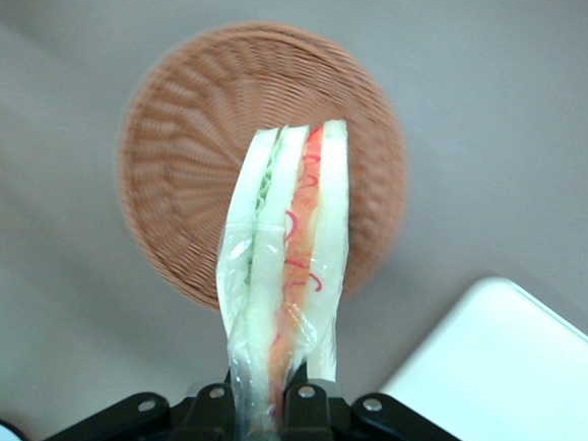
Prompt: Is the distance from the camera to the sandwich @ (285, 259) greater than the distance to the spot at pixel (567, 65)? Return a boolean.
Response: false

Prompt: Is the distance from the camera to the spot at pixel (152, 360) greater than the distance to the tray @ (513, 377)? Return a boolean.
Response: true

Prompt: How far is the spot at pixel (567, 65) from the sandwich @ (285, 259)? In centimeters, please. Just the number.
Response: 39.3

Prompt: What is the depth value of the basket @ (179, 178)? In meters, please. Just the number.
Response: 0.449

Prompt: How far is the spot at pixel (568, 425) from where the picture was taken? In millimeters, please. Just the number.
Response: 441

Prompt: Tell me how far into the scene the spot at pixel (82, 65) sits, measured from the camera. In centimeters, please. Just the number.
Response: 45.5

